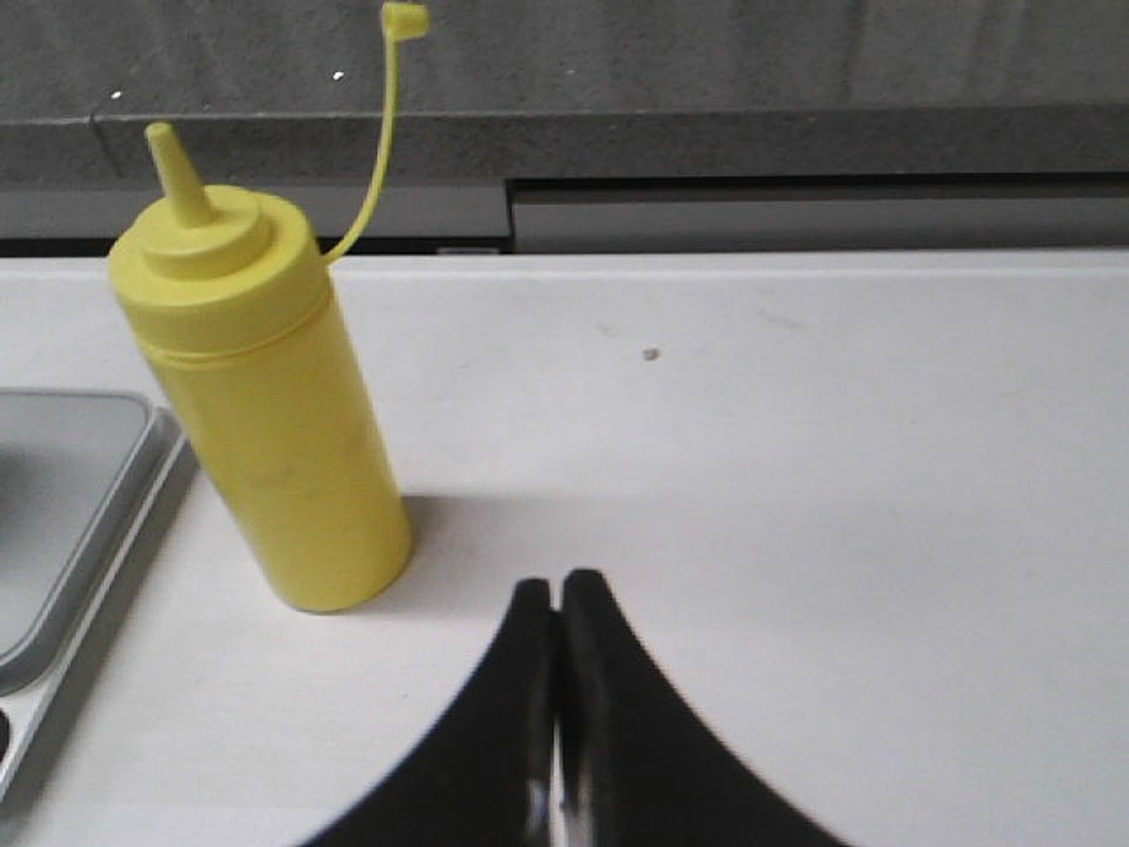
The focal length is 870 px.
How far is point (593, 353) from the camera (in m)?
0.467
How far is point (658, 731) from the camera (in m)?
0.077
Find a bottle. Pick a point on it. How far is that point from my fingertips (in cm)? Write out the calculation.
Where the fingertips would meet: at (581, 641), depth: about 11.7 cm
Bottle: at (217, 269), depth: about 25.0 cm
Ahead = object depth - fingertip depth = 25.0 - 11.7 = 13.3 cm
Right of the fingertips: about -10.1 cm
Down from the fingertips: about -7.0 cm
Straight-line distance = sqrt(ahead^2 + right^2 + down^2) = sqrt(13.3^2 + (-10.1)^2 + (-7.0)^2) = 18.1 cm
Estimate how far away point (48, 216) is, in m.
0.543
